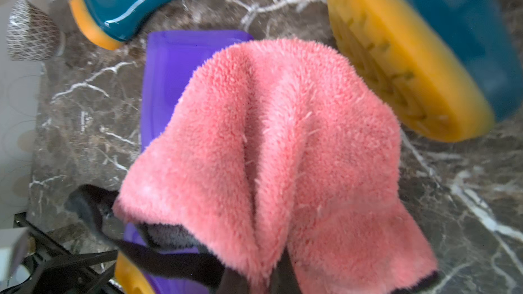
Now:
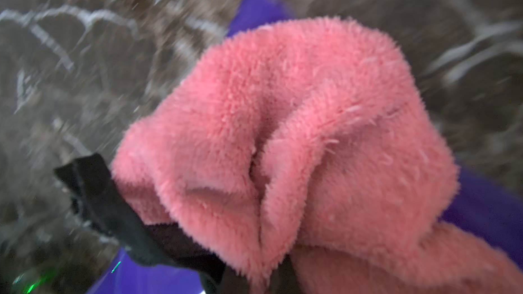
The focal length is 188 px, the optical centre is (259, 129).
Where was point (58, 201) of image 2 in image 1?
[105, 175]
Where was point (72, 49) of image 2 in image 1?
[108, 86]
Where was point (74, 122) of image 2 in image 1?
[111, 124]
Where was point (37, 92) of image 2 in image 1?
[91, 118]
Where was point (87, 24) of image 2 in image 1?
[115, 71]
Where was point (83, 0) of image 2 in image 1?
[112, 61]
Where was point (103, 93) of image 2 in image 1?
[124, 100]
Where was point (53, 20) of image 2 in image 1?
[98, 77]
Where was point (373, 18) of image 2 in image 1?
[218, 19]
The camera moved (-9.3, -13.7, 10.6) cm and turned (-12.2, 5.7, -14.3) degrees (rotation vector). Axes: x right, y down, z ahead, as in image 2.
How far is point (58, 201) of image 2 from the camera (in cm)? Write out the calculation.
Same point in image 1: (105, 175)
Lens distortion: small
Corrected for the turn = (105, 175) rotated by (12.2, -5.7, 14.3) degrees = (70, 92)
Shift in y = 92 - 201 = -109 px
Pixels from centre = 92 - 129 = -37 px
Depth = (focal length · move down - pixels from centre · move ahead) / shift = (188 · (-13.7) - (-37) · 10.6) / (-109) = (-2575.6 - (-392.2)) / (-109) = -2183.4 / (-109) = 20.0 cm
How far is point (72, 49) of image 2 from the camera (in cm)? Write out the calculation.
Same point in image 1: (108, 86)
Lens distortion: small
Corrected for the turn = (108, 86) rotated by (12.2, -5.7, 14.3) degrees = (80, -13)
Shift in y = -13 - 49 = -62 px
Pixels from centre = -13 - 129 = -142 px
Depth = (focal length · move down - pixels from centre · move ahead) / shift = (188 · (-13.7) - (-142) · 10.6) / (-62) = (-2575.6 - (-1505.2)) / (-62) = -1070.4 / (-62) = 17.3 cm
